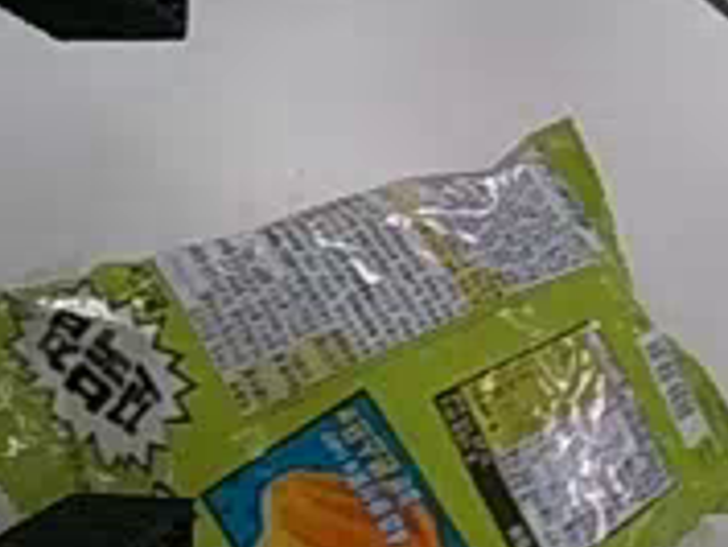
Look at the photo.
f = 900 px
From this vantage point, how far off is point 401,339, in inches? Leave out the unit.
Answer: 9.9
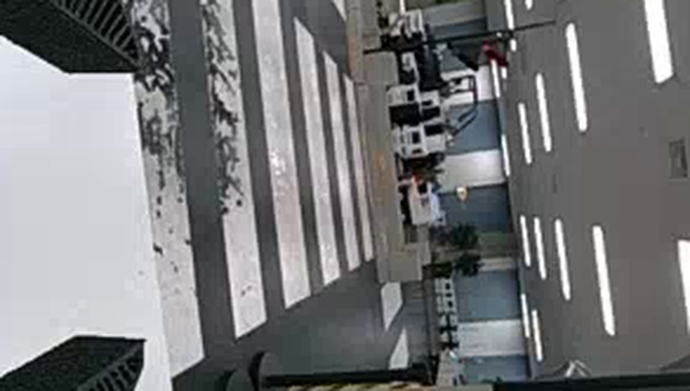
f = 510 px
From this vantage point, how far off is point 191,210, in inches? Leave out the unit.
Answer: 87.7
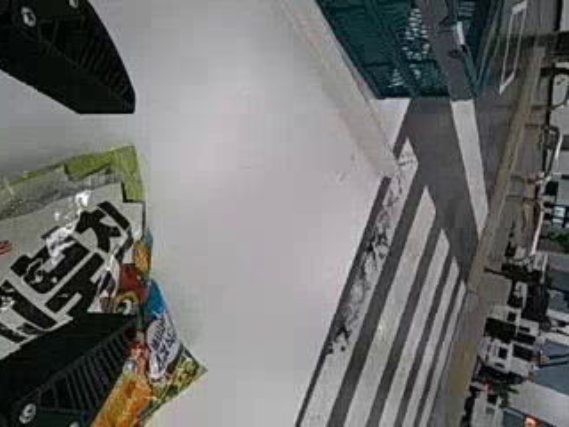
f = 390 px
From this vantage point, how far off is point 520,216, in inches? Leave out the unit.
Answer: 319.2
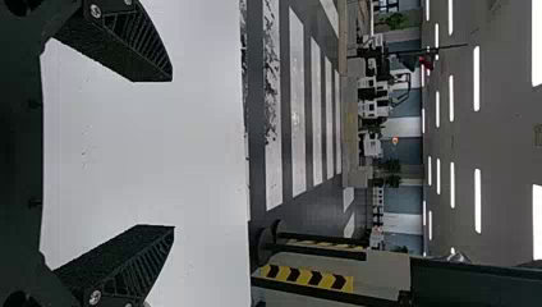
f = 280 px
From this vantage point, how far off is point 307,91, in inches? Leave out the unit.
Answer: 153.2
